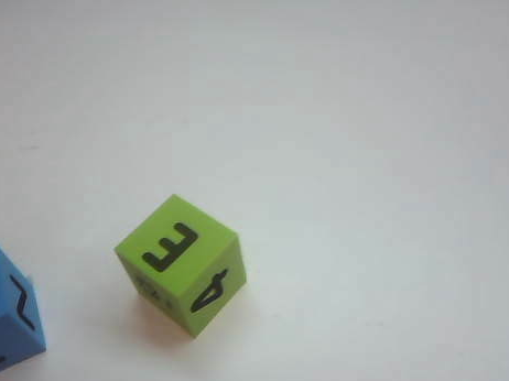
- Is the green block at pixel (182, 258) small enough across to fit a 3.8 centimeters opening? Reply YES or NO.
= NO
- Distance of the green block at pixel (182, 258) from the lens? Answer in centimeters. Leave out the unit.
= 27.0
